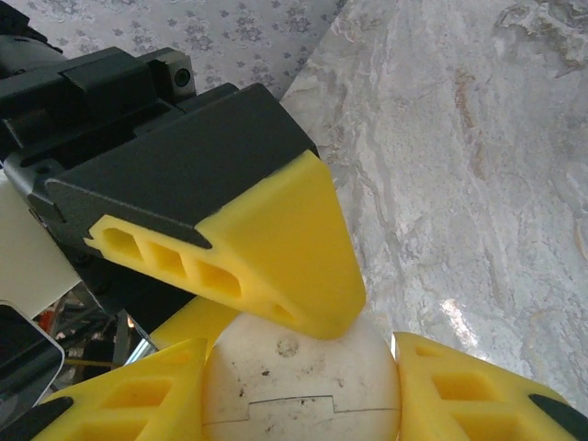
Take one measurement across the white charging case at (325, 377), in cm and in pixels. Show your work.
Real span ≈ 3.8 cm
Edge pixels: (207, 377), (397, 377)
Span in the image = 397 - 207 = 190 px
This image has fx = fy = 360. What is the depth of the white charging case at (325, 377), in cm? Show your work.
Distance = focal length × real span / span in the image = 360 × 3.8 / 190 = 7.2 cm
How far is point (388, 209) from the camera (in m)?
0.37
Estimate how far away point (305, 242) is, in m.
0.07
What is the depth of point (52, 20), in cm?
53.7
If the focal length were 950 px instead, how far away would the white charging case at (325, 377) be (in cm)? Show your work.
Distance = focal length × real span / span in the image = 950 × 3.8 / 190 = 19.0 cm
